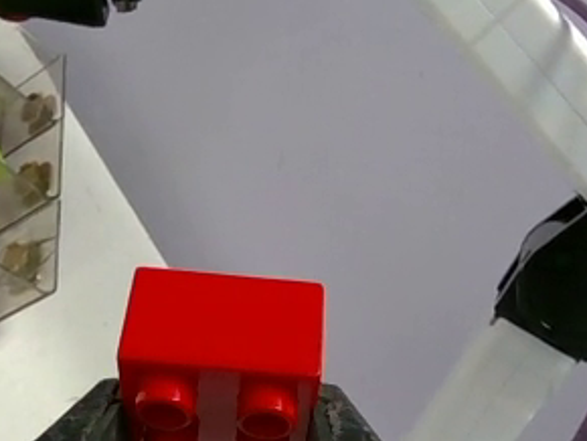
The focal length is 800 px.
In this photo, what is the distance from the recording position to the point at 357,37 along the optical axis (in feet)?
2.440

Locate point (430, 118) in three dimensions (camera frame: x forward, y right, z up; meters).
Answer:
(0.750, 0.124, 0.092)

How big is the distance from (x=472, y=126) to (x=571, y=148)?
0.953 feet

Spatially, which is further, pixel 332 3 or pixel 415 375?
pixel 415 375

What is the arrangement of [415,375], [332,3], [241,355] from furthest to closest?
1. [415,375]
2. [332,3]
3. [241,355]

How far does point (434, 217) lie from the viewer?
0.772m

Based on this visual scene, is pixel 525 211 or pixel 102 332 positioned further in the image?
pixel 525 211

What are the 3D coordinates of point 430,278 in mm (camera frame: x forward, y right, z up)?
(788, 133, -58)

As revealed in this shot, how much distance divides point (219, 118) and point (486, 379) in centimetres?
40.2

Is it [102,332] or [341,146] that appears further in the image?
[341,146]

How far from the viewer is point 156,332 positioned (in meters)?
0.122

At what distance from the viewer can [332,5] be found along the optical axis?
2.428ft

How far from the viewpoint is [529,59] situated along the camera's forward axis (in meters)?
0.459

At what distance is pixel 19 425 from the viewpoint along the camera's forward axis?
1.595 feet

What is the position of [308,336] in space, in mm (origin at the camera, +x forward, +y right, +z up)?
(125, 2, -18)

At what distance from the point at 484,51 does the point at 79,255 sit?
354 mm

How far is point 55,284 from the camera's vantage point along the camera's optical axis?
0.478m

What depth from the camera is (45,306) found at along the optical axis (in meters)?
0.568

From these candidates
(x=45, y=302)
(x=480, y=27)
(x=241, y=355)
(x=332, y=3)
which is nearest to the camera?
(x=241, y=355)

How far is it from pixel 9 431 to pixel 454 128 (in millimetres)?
474

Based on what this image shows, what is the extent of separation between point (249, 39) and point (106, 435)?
67.8cm

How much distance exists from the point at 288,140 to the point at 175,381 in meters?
0.663

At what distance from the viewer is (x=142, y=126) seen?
2.607 ft
